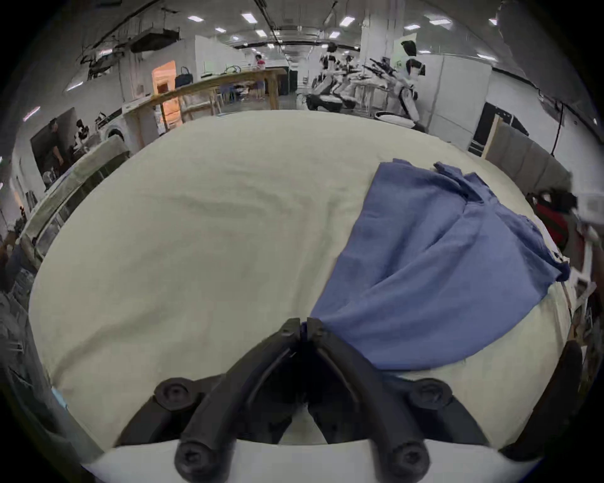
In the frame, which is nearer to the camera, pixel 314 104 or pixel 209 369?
pixel 209 369

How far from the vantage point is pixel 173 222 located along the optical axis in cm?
19.3

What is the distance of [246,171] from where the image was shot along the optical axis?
0.916 ft

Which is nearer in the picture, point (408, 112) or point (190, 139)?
point (190, 139)

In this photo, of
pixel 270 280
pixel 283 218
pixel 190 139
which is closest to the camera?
pixel 270 280

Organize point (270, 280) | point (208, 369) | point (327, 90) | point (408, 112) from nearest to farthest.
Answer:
point (208, 369)
point (270, 280)
point (408, 112)
point (327, 90)

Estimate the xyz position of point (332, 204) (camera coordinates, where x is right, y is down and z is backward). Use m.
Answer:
(0.038, -0.048, -0.221)

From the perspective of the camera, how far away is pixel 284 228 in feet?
0.624

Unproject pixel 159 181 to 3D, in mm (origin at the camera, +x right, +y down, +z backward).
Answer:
(-294, -126, -276)

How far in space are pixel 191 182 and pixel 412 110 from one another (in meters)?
2.720

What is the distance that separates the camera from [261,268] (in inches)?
6.24

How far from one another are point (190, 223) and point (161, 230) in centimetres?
4.5

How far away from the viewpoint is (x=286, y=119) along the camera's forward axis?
0.581 m

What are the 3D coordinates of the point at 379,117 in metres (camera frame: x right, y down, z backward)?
(1.024, -1.661, -1.847)

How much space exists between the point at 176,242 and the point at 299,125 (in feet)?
1.724

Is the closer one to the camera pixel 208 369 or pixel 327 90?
pixel 208 369

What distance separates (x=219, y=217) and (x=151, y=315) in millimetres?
134

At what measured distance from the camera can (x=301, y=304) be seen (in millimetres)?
142

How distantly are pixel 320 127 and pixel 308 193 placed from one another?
0.405 meters

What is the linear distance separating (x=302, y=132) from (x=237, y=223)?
391 mm

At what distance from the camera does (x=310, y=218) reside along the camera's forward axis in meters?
0.202

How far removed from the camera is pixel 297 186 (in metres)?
0.246

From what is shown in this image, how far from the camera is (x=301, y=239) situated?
0.598ft
